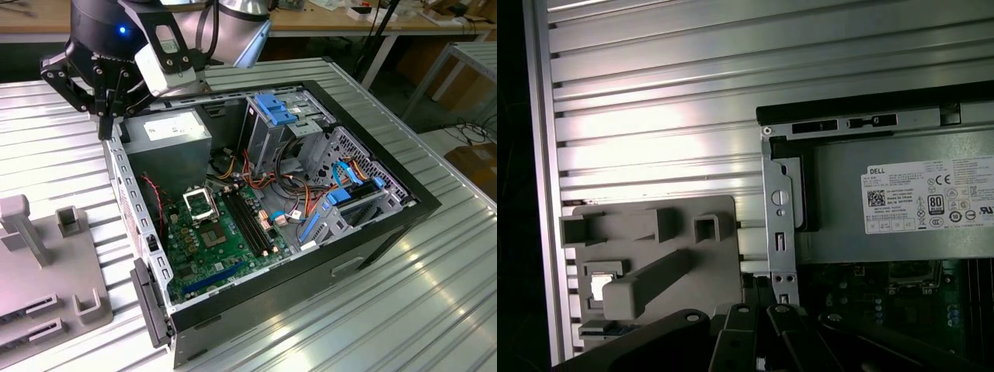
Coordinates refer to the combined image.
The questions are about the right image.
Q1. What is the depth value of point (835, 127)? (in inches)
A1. 7.3 inches.

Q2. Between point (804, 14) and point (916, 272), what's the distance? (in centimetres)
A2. 30.7 centimetres.

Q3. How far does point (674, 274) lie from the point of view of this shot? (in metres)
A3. 0.333 metres.

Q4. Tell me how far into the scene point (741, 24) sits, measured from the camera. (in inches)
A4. 14.1 inches.

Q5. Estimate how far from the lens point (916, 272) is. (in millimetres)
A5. 315 millimetres.

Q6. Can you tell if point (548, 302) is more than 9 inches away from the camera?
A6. Yep.

